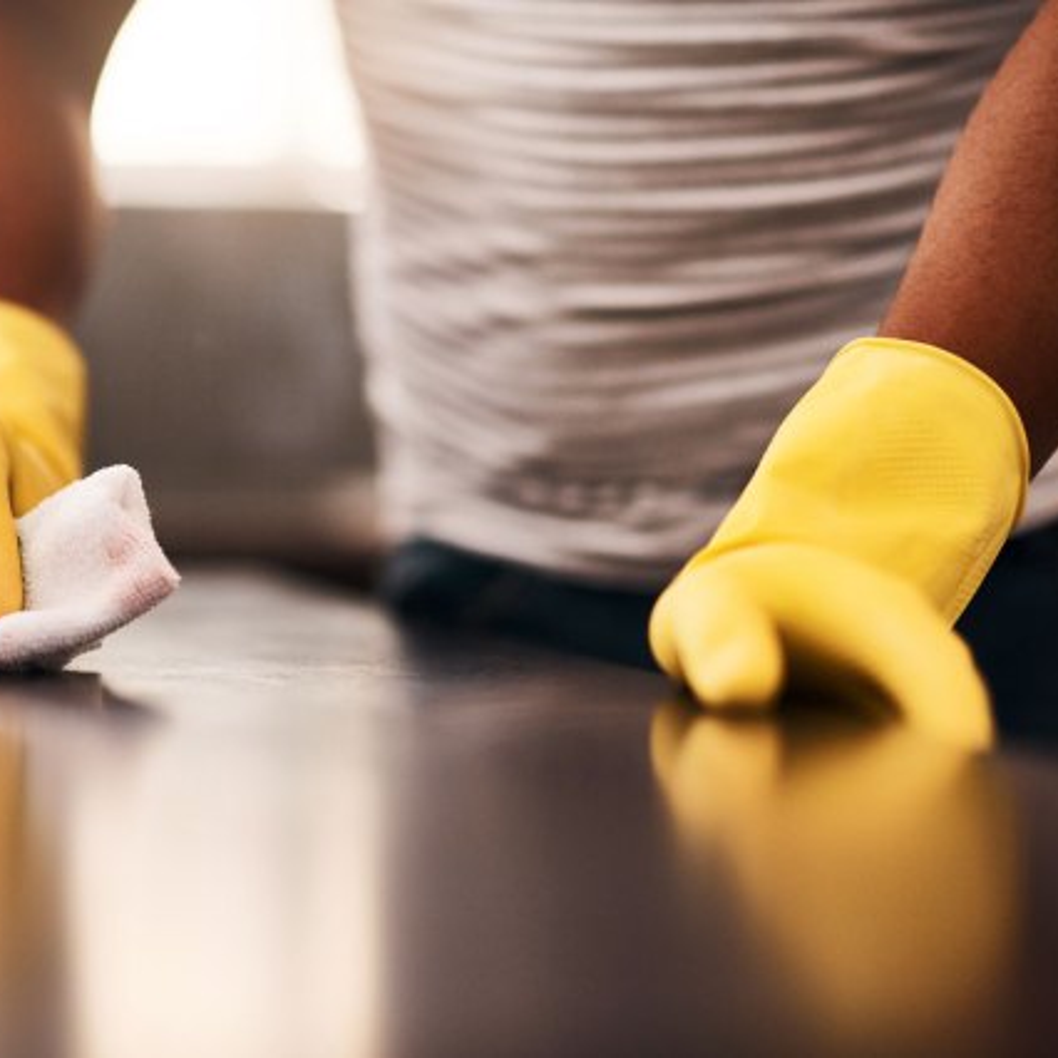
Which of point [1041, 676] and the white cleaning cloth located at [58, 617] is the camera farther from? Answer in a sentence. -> My answer is point [1041, 676].
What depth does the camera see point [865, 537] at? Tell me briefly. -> Looks like 1.29 m.
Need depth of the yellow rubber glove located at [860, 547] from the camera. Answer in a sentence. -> The depth is 1.28 m.
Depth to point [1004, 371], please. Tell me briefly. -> Close to 1.31 m.
